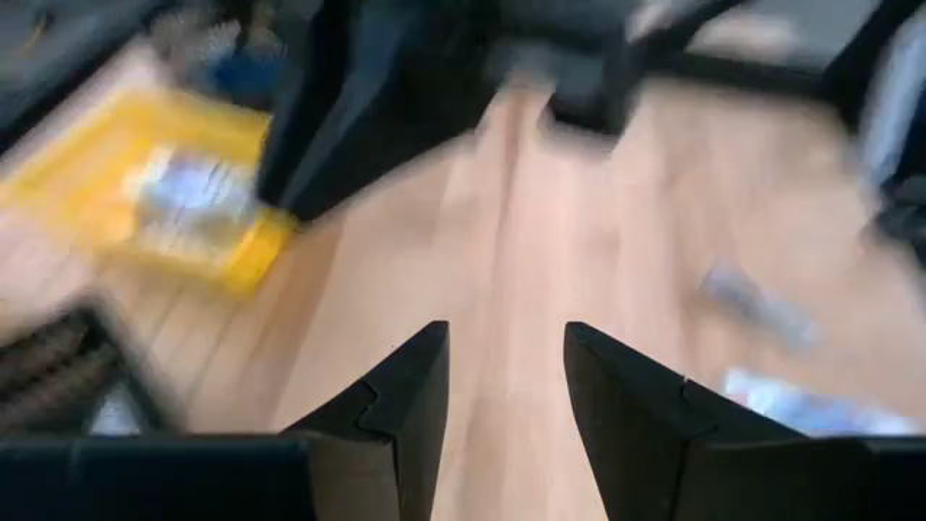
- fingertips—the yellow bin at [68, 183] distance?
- 33.5 centimeters away.
